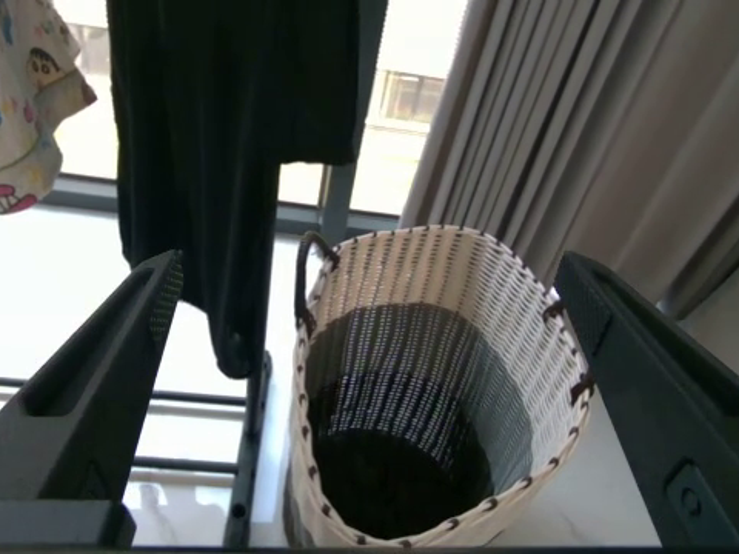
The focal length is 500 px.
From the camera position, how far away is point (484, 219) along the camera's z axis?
1365 mm

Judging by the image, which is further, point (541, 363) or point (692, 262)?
point (692, 262)

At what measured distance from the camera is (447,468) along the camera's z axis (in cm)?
102.1

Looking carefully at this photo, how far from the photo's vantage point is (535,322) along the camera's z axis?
82.6 centimetres

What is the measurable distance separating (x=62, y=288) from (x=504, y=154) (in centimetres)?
111.4

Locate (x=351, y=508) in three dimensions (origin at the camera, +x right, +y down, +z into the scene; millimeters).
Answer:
(-35, 438, 947)

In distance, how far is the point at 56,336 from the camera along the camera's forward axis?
1038 millimetres

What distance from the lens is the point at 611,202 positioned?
4.590 ft

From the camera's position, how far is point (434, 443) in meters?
1.037

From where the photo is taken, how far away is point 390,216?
1.629 metres

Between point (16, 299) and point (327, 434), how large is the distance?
2.532 ft

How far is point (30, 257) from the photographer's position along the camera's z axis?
3.838 ft

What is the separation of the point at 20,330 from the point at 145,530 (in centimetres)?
52.8

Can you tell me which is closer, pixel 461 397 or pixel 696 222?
pixel 461 397

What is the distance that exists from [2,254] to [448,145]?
3.740 feet

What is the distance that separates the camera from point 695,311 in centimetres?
148.0

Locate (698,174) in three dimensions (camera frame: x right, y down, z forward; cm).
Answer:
(82.1, -25.8, 132.2)

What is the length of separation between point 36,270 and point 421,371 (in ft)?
3.092

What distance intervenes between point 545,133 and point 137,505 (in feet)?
3.930

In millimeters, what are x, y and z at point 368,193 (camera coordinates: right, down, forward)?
(-6, -269, 1608)
